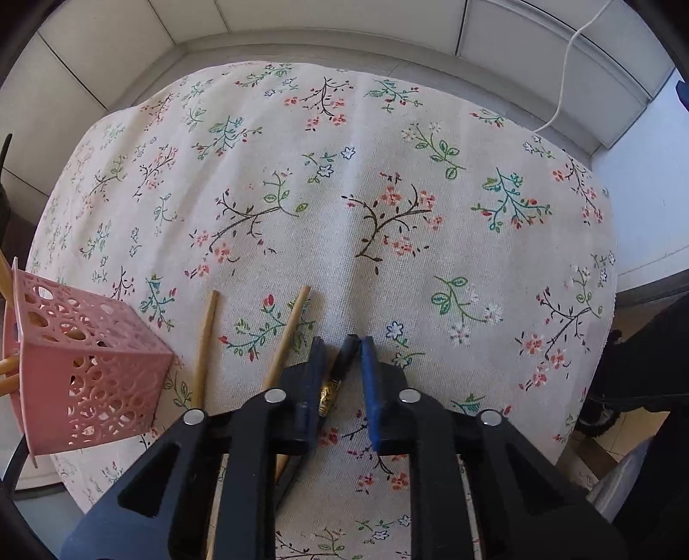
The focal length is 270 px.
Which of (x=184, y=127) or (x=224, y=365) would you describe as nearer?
(x=224, y=365)

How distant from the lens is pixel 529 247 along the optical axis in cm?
12.6

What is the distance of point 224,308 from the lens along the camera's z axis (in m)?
0.135

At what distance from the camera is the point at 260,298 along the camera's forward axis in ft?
0.440

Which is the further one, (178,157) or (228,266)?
(178,157)

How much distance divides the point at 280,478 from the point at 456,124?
0.799ft

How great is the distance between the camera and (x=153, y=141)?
178 mm

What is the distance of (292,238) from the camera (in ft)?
0.458

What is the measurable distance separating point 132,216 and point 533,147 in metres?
0.313

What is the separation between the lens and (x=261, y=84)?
17.6 centimetres

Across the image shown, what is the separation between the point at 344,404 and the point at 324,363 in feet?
0.099

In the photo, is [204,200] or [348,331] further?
[204,200]

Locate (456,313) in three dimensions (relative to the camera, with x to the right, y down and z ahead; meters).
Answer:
(0.056, 0.016, 0.124)

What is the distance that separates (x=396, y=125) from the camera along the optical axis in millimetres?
149

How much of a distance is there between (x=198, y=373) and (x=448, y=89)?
703mm

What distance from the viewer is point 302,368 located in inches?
3.72

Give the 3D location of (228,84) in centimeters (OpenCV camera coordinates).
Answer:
(-11.0, -18.5, 18.0)
